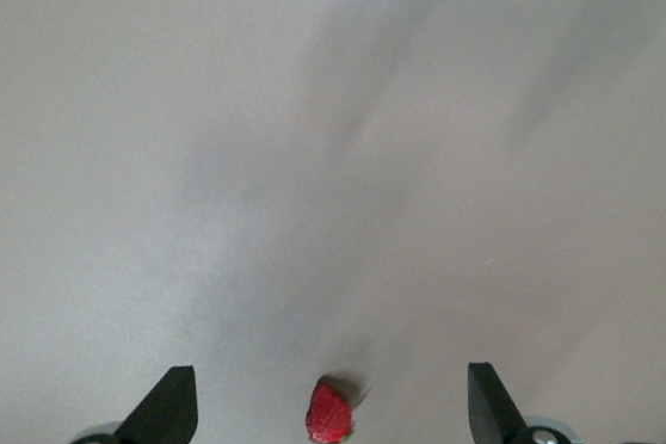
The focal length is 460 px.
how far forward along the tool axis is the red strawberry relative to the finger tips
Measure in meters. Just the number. 0.123
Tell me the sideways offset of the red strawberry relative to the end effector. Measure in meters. 0.010 left
